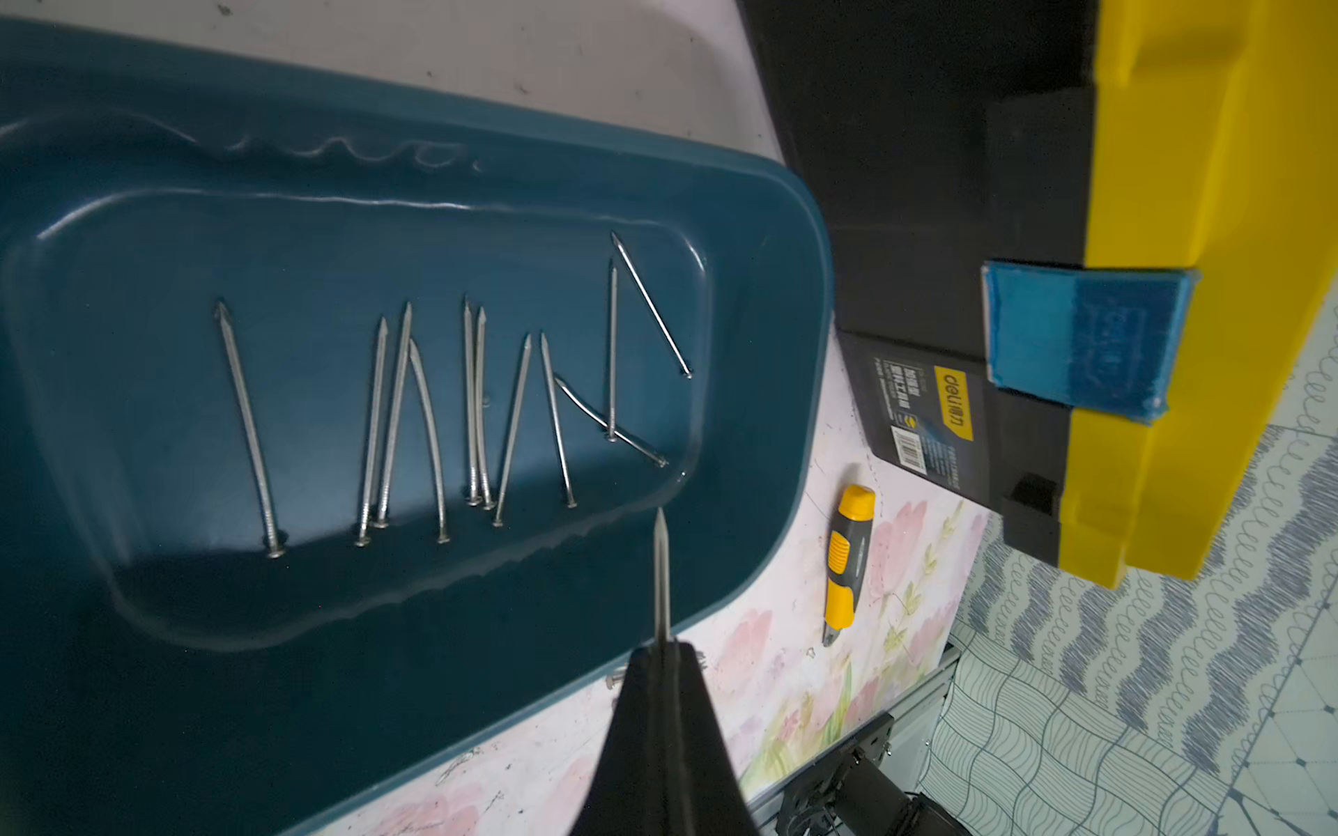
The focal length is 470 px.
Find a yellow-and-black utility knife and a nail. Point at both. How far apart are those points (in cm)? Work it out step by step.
Yellow-and-black utility knife: pixel (852, 520), depth ≈ 35.4 cm
Nail: pixel (220, 308), depth ≈ 13.0 cm
Gap in the image plane ≈ 28.7 cm
Depth gap = 35.4 - 13.0 = 22.4 cm
Distance = √(gap in the image plane² + depth gap²) = √(28.7² + 22.4²) = 36.4 cm
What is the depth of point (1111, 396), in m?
0.181
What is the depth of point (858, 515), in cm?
35.2
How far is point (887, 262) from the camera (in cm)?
23.1
